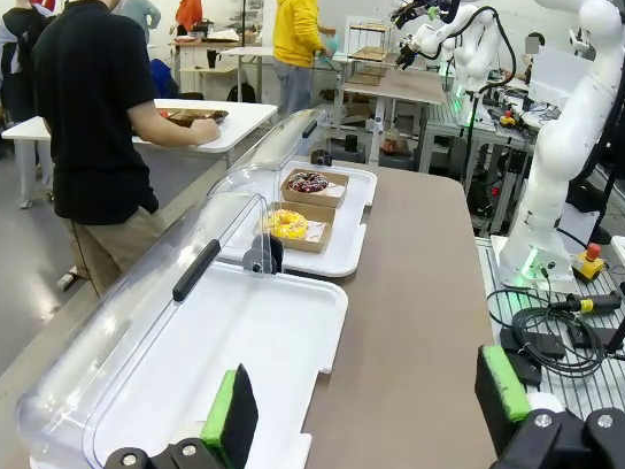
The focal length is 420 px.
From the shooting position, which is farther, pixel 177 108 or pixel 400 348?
pixel 177 108

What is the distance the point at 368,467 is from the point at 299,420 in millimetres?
102

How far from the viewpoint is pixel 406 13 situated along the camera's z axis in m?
0.876

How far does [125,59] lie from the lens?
860 mm

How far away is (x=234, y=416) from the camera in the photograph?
0.114 meters

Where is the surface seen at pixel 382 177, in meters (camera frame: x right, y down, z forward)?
(0.199, -0.164, 1.179)

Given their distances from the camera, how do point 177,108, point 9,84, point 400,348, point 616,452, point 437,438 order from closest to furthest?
point 616,452, point 437,438, point 400,348, point 177,108, point 9,84

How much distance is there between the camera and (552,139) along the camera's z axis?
79.5cm

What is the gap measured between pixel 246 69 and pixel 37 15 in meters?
2.116

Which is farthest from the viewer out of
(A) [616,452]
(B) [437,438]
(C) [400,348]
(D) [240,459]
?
(C) [400,348]

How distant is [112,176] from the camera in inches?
39.51

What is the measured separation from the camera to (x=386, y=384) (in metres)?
0.557

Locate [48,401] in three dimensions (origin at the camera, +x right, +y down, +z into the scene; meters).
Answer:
(-0.232, 0.145, 0.294)

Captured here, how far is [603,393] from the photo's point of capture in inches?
25.60

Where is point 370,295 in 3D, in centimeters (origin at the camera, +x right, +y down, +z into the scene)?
(10.2, 10.8, 72.3)

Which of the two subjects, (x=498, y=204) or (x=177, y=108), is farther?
(x=498, y=204)

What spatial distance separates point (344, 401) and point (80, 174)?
0.872 meters

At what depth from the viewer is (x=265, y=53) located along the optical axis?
128.33 inches

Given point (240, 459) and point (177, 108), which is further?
point (177, 108)

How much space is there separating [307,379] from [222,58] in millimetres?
3836

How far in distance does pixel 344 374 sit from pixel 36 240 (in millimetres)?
2307

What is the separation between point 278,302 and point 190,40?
12.319ft

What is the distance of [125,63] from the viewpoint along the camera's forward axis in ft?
2.844
